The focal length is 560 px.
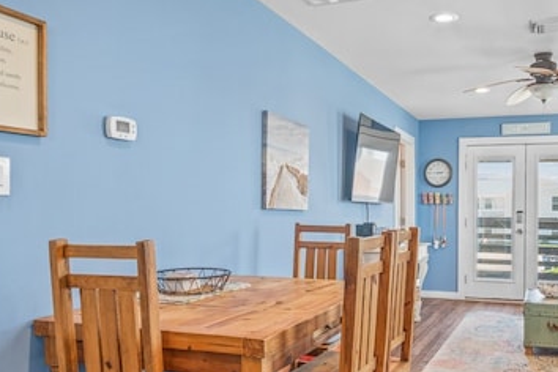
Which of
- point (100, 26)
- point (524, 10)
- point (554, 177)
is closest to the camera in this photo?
point (100, 26)

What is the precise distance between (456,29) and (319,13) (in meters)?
0.93

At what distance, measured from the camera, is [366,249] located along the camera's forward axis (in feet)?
5.70

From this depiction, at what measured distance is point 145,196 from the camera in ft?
8.18

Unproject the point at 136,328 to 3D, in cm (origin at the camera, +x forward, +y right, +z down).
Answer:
(159, -38, 39)

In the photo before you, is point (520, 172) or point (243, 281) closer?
point (243, 281)

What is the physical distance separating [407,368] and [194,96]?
1.61 meters

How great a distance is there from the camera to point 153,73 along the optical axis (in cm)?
257

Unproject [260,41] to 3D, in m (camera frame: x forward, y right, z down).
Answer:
(3.43, -0.09, -0.85)

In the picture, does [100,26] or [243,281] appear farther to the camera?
[243,281]

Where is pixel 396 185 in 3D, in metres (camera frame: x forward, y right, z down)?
(6.32, 1.35, -0.01)

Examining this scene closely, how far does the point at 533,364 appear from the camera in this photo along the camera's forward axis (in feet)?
12.4

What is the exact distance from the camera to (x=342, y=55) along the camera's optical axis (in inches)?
176

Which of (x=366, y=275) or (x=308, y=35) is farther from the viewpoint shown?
(x=308, y=35)

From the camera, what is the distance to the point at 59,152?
2.12 m

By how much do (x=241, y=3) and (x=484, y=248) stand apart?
16.2 ft

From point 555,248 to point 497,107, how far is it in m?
1.88

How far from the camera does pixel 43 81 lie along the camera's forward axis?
2048 mm

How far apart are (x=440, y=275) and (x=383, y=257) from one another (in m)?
5.54

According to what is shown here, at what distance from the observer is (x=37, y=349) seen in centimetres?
202

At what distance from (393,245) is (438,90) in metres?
3.95

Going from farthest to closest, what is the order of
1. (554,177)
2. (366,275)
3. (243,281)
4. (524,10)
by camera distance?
1. (554,177)
2. (524,10)
3. (243,281)
4. (366,275)

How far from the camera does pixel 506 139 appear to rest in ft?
22.1
